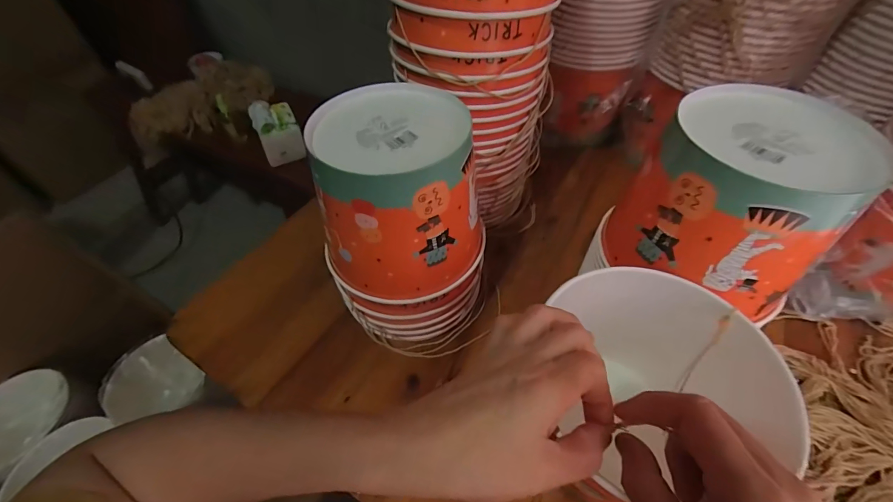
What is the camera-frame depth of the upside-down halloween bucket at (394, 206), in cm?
34.2
